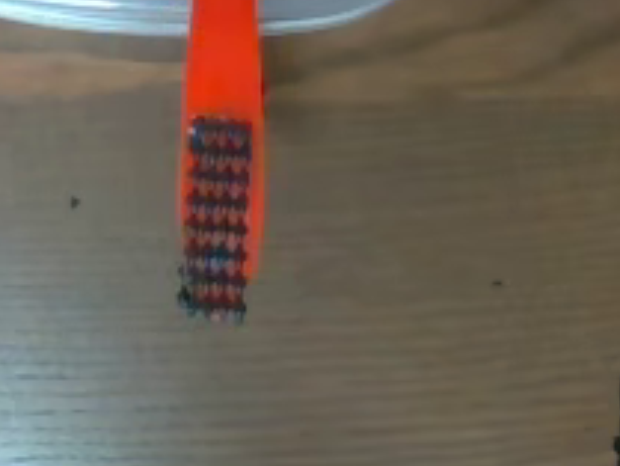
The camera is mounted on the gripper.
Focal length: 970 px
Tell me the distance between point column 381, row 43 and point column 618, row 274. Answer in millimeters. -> 112 millimeters
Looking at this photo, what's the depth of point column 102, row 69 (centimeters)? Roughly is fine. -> 32 centimeters
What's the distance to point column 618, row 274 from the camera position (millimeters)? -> 356 millimeters
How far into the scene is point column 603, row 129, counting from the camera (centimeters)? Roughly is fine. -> 35 centimeters
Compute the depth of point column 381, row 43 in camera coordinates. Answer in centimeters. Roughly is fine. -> 33 centimeters
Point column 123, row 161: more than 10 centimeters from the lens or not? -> yep
